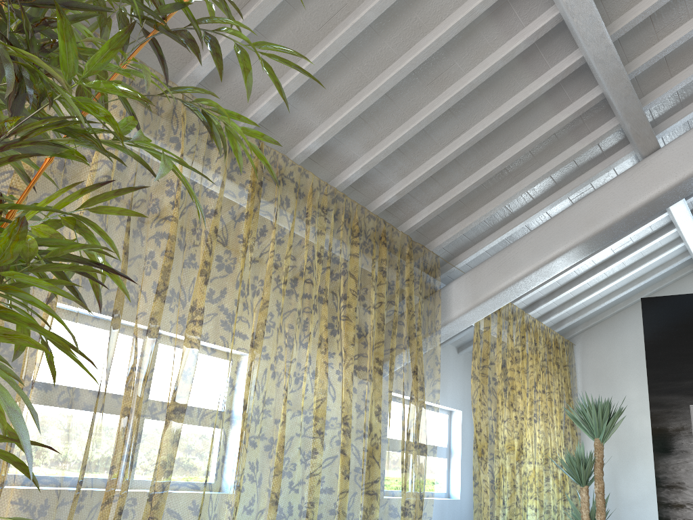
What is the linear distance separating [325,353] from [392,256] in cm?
412

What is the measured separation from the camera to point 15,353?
3.93 ft

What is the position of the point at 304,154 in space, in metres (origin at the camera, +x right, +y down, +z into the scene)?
(-0.25, -0.63, 3.62)

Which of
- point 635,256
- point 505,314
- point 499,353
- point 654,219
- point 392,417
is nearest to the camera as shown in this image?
point 654,219

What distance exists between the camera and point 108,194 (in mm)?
1295

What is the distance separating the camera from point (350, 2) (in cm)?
297

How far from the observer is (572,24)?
124 inches

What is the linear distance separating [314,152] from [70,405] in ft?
13.2

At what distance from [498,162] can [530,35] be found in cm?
104

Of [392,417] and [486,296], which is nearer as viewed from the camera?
[486,296]

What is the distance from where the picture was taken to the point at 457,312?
15.9ft

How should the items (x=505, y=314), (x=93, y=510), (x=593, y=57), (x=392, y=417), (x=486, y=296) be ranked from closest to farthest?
(x=593, y=57), (x=486, y=296), (x=93, y=510), (x=392, y=417), (x=505, y=314)

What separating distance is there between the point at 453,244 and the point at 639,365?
3395 mm

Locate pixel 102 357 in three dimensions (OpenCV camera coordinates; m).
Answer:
(-2.81, 1.13, 6.92)

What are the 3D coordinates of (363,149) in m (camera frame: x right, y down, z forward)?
(0.11, -0.70, 3.83)

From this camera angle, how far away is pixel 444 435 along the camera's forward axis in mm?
6645

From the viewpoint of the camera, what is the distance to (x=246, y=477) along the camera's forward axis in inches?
278

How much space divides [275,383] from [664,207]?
16.6ft

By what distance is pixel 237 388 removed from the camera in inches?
310

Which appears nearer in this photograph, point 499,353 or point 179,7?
point 179,7

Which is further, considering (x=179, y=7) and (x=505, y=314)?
(x=505, y=314)

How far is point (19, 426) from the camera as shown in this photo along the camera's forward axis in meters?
0.68

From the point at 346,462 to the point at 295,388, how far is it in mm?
3754
